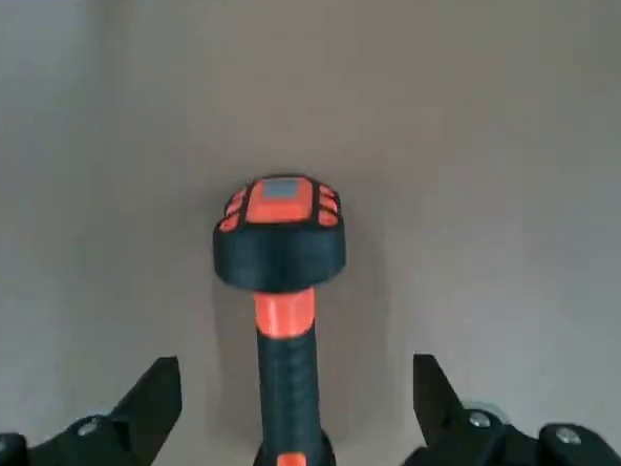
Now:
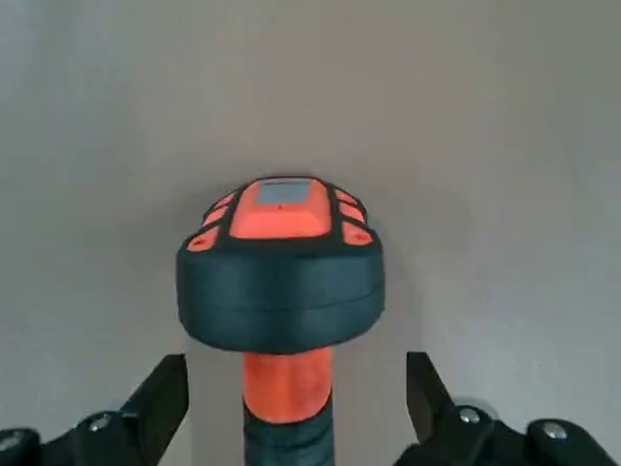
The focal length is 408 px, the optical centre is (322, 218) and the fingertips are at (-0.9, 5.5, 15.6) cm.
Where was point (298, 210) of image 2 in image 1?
[290, 203]
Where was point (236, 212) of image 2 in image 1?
[249, 204]
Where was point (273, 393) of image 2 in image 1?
[275, 318]
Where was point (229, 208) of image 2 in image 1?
[243, 201]
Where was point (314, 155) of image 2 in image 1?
[305, 158]
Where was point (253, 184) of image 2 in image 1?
[259, 182]
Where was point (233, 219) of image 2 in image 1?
[247, 209]
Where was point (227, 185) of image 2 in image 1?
[239, 181]
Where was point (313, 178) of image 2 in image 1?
[303, 177]
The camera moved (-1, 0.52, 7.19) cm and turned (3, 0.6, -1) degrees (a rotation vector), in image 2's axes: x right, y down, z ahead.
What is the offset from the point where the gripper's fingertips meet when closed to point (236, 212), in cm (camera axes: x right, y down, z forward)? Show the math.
Same point in image 1: (249, 204)
Lens distortion: small
Corrected for the turn = (249, 204) rotated by (-3, -0.6, 1) degrees = (245, 224)
Disparity in y = 224 - 212 = 12 px
Pixels from centre = 224 - 218 = 6 px
Depth = (focal length · move down - pixels from centre · move ahead) / disparity = (408 · 0.52 - 6 · 7.19) / 12 = (212.16 - 43.14) / 12 = 169.02 / 12 = 14.1 cm
Right of the camera = (x - centre x) · depth / focal length = (236 - 322) · 14.1 / 408 = -3.0 cm
Down from the camera = (y - centre y) · depth / focal length = (212 - 218) · 14.1 / 408 = -0.2 cm
Offset = (right, down, depth) - fingertips = (-3.0, -0.2, 14.1) - (-0.9, 5.5, 15.6) = (-2.1, -5.7, -1.5) cm
Between the fingers? no
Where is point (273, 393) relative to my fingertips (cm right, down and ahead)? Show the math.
Same point in image 1: (275, 318)
Lens distortion: small
Corrected for the turn = (275, 318) rotated by (-3, -0.6, 1) degrees = (268, 340)
Disparity in y = 340 - 393 = -53 px
Pixels from centre = 340 - 218 = 122 px
Depth = (focal length · move down - pixels from centre · move ahead) / disparity = (408 · 0.52 - 122 · 7.19) / (-53) = (212.16 - 877.18) / (-53) = -665.02 / (-53) = 12.5 cm
Right of the camera = (x - centre x) · depth / focal length = (273 - 322) · 12.5 / 408 = -1.5 cm
Down from the camera = (y - centre y) · depth / focal length = (393 - 218) · 12.5 / 408 = 5.4 cm
Offset = (right, down, depth) - fingertips = (-1.5, 5.4, 12.5) - (-0.9, 5.5, 15.6) = (-0.6, -0.1, -3.1) cm
Between the fingers? maybe
